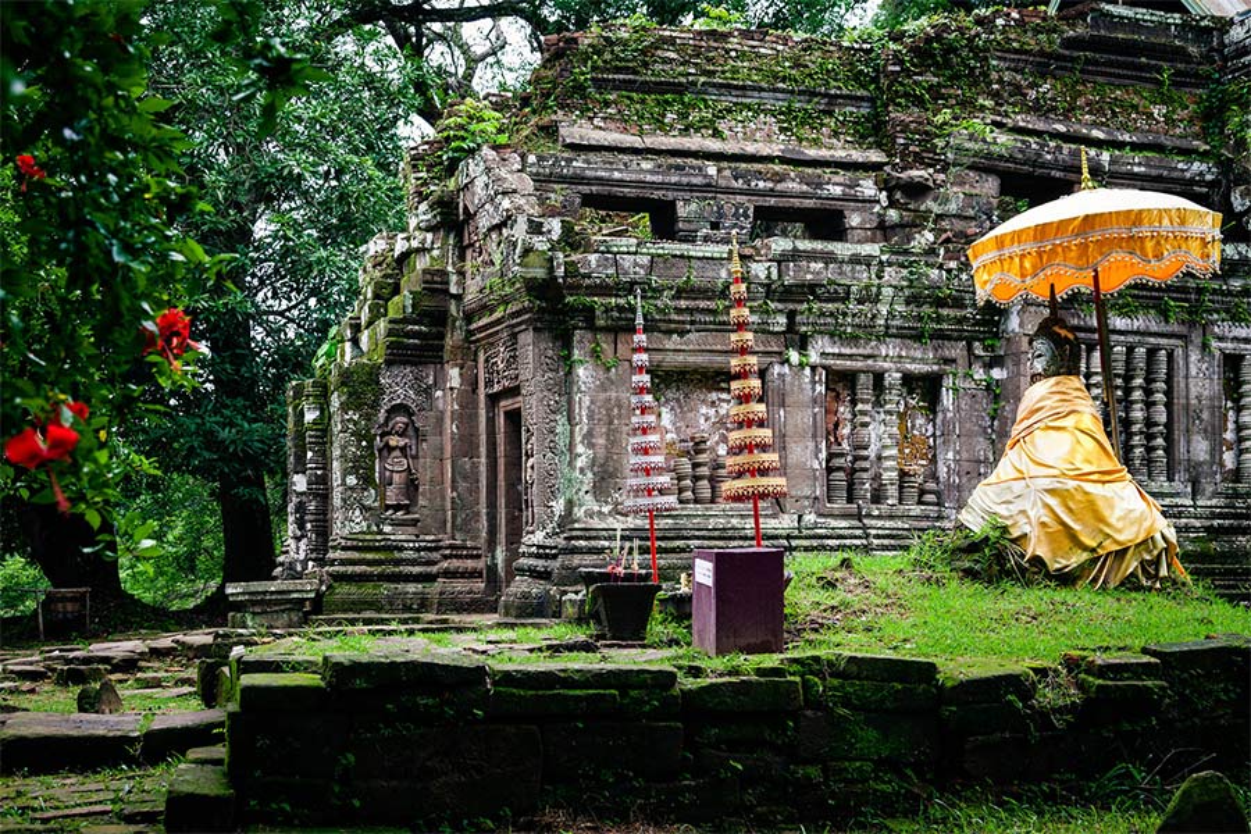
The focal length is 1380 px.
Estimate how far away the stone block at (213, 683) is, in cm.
968.8
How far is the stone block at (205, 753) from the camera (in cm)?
715.4
